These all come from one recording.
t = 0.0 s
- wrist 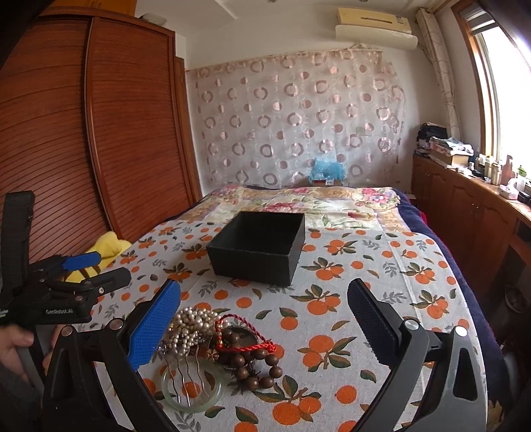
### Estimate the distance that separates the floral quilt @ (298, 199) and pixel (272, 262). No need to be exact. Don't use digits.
One thousand one hundred forty-one millimetres.

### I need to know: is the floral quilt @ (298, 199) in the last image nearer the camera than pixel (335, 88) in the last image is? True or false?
True.

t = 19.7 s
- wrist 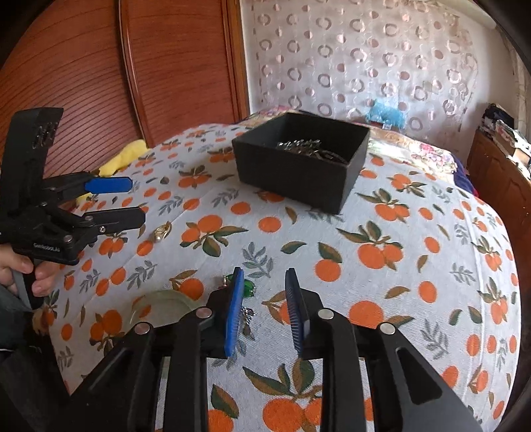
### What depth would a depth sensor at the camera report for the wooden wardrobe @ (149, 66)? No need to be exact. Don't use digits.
Six hundred nine millimetres.

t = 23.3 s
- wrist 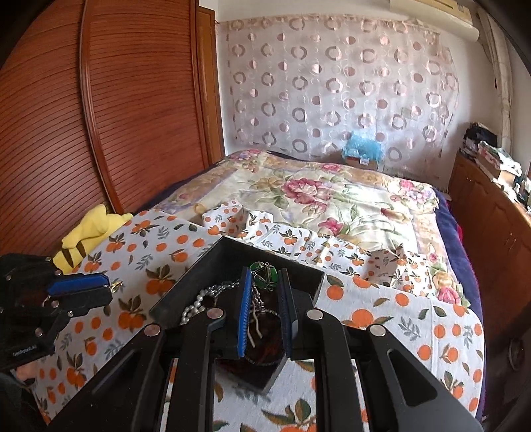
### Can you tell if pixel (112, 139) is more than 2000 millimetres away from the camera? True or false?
False.

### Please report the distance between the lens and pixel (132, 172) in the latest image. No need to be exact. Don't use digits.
Eight hundred nine millimetres.

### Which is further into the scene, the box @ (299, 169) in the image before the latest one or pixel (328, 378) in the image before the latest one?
The box @ (299, 169) in the image before the latest one.

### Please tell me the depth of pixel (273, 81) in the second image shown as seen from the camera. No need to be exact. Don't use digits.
One thousand eight hundred nine millimetres.

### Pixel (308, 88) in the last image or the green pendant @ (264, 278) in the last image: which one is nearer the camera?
The green pendant @ (264, 278) in the last image.

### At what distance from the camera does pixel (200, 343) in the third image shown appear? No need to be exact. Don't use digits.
Sixty millimetres.

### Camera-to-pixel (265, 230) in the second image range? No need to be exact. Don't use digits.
One hundred eighty-nine millimetres.

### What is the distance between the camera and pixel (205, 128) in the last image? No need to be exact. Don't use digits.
One thousand one hundred eighty millimetres.

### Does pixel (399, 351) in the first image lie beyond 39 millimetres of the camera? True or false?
True.

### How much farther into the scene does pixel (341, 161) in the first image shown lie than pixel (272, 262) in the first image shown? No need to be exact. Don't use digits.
One thousand six hundred eighty-five millimetres.

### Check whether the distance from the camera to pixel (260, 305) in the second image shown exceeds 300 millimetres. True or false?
False.

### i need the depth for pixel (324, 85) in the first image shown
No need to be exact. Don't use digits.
One thousand six hundred thirty millimetres.

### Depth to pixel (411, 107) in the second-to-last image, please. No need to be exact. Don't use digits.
One thousand two hundred seventy-eight millimetres.

